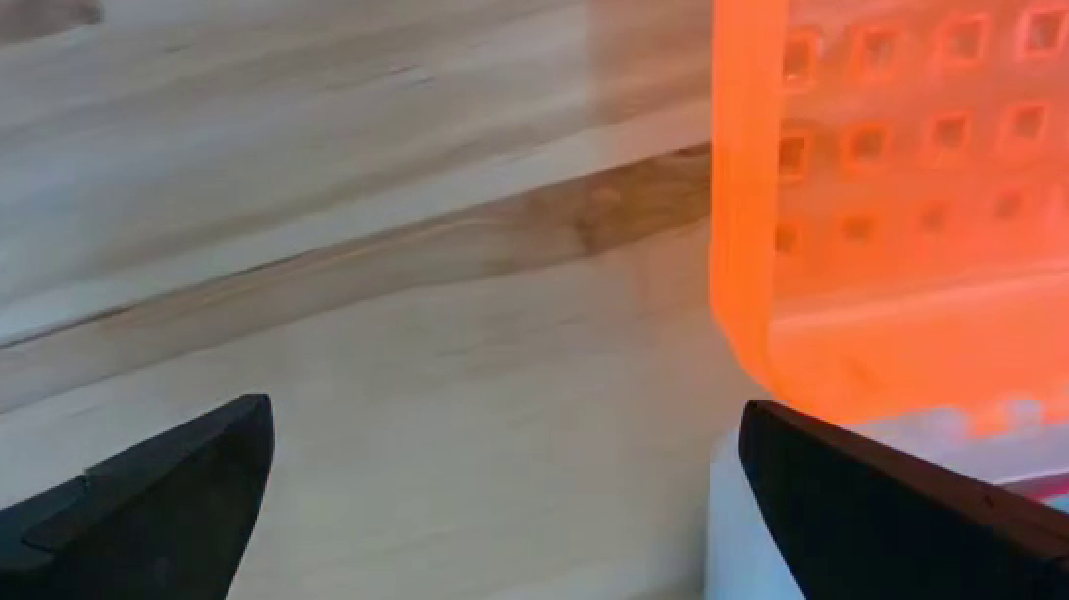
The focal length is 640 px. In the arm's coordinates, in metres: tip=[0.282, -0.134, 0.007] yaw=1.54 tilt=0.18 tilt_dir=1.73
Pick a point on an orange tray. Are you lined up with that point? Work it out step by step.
Orange tray: pixel (901, 91)
Going straight down, the gripper lands at: (498, 388)
Offset right in the image ≈ 0.077 m
Offset up in the image ≈ 0.056 m
Image right, in the arm's axes = (cos(yaw), sin(yaw)) = (cos(1.54), sin(1.54)) = (0.031, 1.000)
Image up, in the arm's axes = (-sin(yaw), cos(yaw)) = (-1.000, 0.031)
Move = offset right × image right + offset up × image up = 0.077 × (0.031, 1.000) + 0.056 × (-1.000, 0.031) = (-0.054, 0.079) m
New position = tip + move = (0.282, -0.134) + (-0.054, 0.079) = (0.228, -0.055) m
Length of the move = √((-0.054)² + 0.079²) = 0.096 m
Lined up (within 0.02 m)? 0.096 ≥ 0.02, so no
